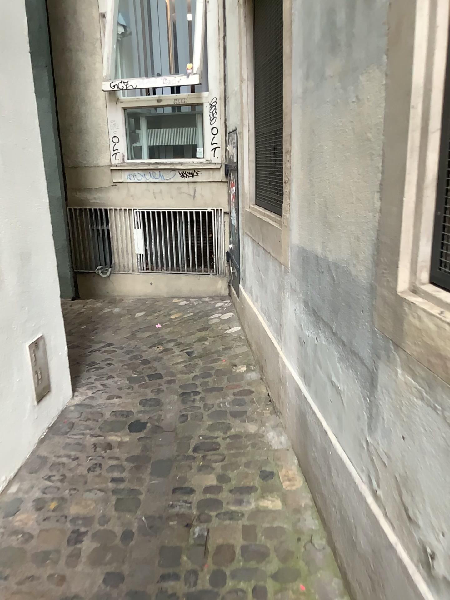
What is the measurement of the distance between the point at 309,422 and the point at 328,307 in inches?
21.2

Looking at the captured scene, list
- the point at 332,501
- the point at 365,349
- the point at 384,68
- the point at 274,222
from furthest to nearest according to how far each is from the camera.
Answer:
the point at 274,222 > the point at 332,501 > the point at 365,349 > the point at 384,68

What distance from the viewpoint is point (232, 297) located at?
437cm

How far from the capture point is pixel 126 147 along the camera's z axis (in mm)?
4469

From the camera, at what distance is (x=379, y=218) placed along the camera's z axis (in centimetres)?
121

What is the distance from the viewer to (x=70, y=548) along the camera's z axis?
1.77 meters

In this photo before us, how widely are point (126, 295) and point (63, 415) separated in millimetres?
2245

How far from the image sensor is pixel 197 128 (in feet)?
14.7

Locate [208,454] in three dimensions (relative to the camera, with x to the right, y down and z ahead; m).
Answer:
(-0.07, 0.73, 2.27)

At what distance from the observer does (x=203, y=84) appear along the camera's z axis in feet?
13.2

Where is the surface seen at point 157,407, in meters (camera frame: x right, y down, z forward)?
(-0.36, 0.62, 2.68)

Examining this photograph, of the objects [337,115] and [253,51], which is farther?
[253,51]

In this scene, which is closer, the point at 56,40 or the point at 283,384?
the point at 283,384

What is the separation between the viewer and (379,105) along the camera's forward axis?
119cm

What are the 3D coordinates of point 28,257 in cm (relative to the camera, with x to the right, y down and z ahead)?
(-89, -16, 227)

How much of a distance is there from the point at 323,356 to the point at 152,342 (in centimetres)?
206

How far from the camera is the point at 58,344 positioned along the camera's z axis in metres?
2.58

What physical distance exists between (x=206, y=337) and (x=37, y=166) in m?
1.80

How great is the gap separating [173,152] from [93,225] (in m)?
1.03

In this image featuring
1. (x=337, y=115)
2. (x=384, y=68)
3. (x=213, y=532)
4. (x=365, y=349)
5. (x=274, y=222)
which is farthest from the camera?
(x=274, y=222)

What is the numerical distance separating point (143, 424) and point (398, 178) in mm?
1870

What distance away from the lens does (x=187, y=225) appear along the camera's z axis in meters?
4.48

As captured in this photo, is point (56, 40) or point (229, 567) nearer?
point (229, 567)
